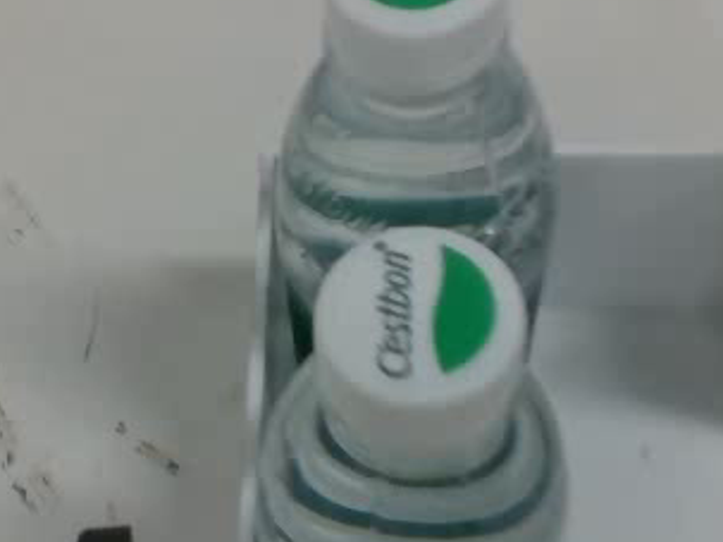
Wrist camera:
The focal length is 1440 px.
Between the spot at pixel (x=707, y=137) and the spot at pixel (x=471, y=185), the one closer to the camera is the spot at pixel (x=471, y=185).
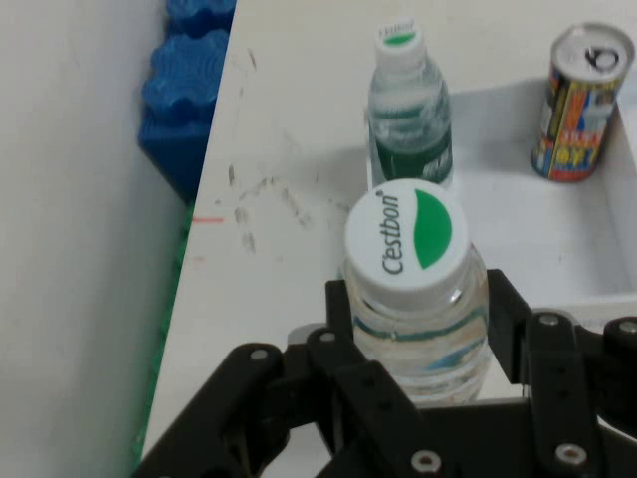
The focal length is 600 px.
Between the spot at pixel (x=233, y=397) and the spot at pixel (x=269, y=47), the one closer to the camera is the spot at pixel (x=233, y=397).
